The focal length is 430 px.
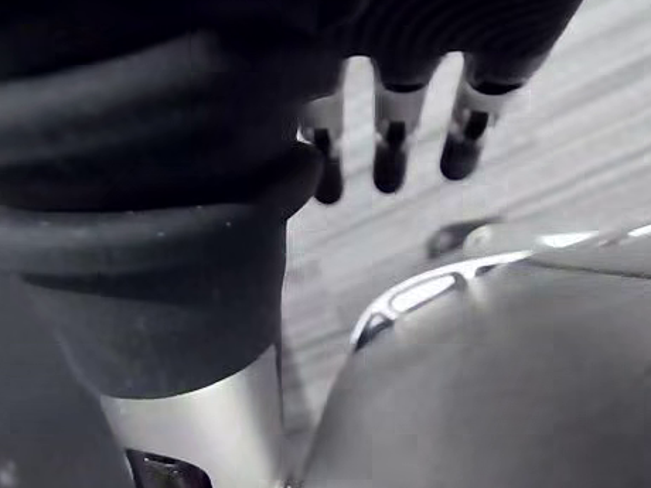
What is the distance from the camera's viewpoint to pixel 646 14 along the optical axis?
1.681 ft

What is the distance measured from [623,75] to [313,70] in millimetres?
623

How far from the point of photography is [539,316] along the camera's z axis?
0.500 ft

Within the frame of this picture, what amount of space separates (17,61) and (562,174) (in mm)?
601

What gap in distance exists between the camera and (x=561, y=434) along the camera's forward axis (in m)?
0.106

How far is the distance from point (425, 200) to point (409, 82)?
527 mm

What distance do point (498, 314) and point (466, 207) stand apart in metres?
0.457

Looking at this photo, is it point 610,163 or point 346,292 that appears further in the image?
point 346,292

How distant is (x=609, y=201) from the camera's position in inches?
20.08

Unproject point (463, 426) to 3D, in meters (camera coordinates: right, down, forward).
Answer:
(0.037, 0.049, 0.111)

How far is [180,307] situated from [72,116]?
0.029m

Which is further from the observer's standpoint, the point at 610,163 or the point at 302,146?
the point at 610,163

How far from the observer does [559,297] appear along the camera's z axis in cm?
16.4

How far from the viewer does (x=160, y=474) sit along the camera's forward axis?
0.082 metres

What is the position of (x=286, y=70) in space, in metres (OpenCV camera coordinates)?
(-0.005, -0.022, 0.055)

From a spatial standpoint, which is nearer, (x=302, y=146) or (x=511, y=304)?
(x=302, y=146)

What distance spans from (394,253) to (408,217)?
5.8 centimetres

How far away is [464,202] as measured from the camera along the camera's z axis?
1.930 ft

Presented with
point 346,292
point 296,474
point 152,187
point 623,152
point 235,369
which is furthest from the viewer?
point 346,292

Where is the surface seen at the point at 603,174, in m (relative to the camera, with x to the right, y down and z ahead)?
(0.351, -0.088, 0.516)

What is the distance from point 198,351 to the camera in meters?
0.070

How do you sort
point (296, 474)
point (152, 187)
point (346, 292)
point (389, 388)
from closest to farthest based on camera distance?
point (152, 187), point (296, 474), point (389, 388), point (346, 292)

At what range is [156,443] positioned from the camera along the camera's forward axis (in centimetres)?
7.8
